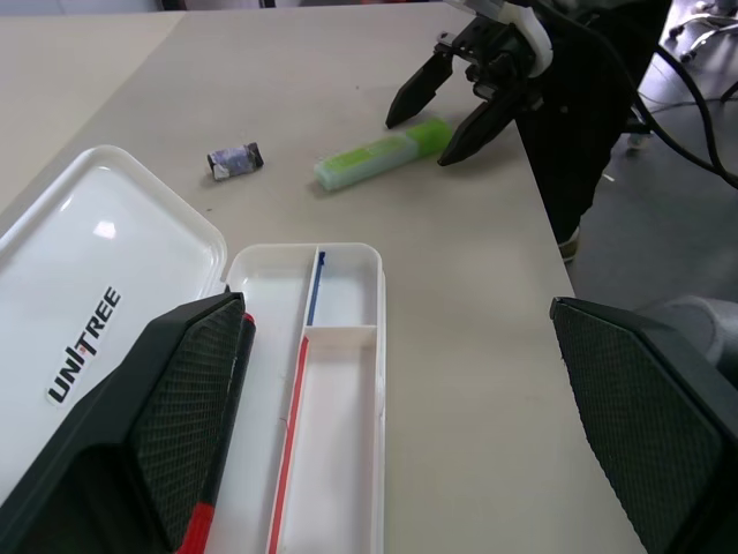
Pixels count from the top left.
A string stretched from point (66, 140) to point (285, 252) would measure 27.3 centimetres.
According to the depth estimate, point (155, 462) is 6.2 centimetres from the camera.
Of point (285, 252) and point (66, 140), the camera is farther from point (66, 140).
